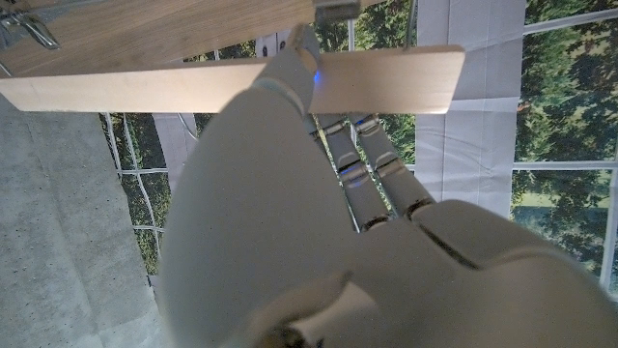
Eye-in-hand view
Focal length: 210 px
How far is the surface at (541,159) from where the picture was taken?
~35.5 centimeters
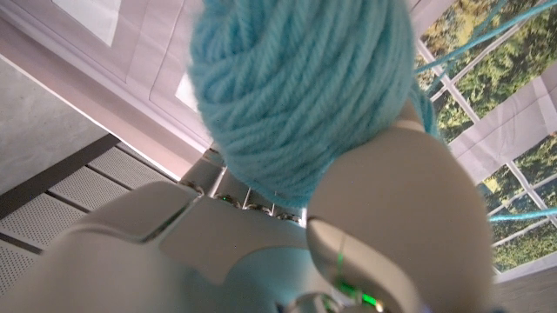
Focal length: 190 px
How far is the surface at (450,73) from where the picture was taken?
~38.6 centimeters
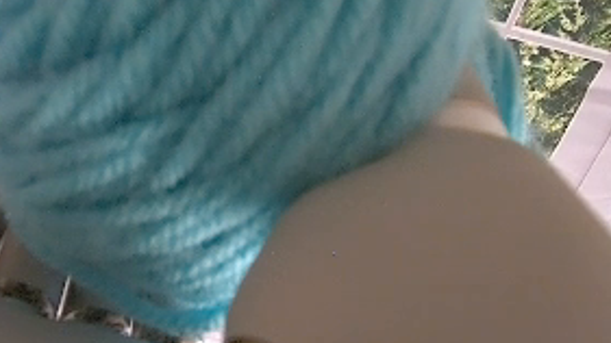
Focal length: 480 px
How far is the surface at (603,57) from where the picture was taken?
~65.1 centimeters
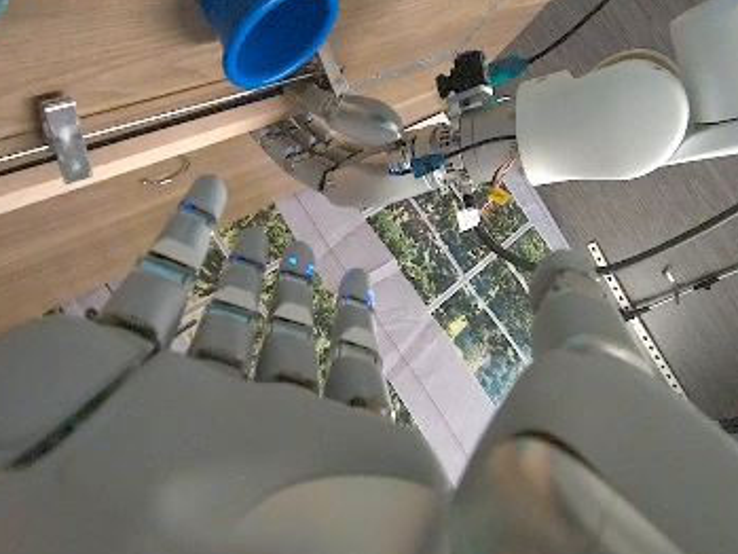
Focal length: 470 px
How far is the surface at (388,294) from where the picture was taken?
~81.6 centimeters
